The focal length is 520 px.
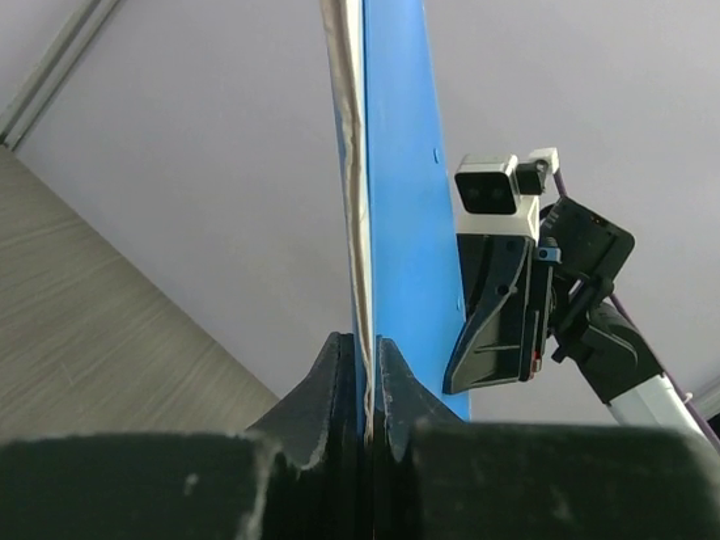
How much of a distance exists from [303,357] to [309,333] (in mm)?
43

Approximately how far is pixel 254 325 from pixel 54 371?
0.323 m

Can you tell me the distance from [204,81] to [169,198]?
177 mm

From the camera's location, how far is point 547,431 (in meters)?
0.034

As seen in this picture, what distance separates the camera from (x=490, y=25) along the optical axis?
26.07 inches

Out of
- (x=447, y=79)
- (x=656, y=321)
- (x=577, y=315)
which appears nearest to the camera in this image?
(x=577, y=315)

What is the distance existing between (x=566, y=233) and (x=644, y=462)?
406 millimetres

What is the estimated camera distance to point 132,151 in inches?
30.05

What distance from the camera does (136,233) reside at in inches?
31.28

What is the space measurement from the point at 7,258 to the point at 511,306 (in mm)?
566

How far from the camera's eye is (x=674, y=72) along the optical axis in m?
0.652

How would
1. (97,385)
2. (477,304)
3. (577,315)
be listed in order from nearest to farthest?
(477,304)
(577,315)
(97,385)

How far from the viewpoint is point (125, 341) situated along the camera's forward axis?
0.640 m

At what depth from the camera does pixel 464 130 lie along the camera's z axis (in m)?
0.700

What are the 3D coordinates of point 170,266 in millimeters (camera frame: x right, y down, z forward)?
(-293, -5, 803)

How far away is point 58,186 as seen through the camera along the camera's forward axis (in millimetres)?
762

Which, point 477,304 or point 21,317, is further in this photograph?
point 21,317

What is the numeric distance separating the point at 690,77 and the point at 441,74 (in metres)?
0.321

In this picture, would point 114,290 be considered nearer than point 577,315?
No

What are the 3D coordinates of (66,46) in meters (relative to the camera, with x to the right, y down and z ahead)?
(-0.405, -0.308, 0.718)

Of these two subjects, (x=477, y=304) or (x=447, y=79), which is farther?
(x=447, y=79)

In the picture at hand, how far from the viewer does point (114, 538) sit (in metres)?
0.030

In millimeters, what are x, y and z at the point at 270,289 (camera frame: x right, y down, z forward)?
(-138, 30, 801)
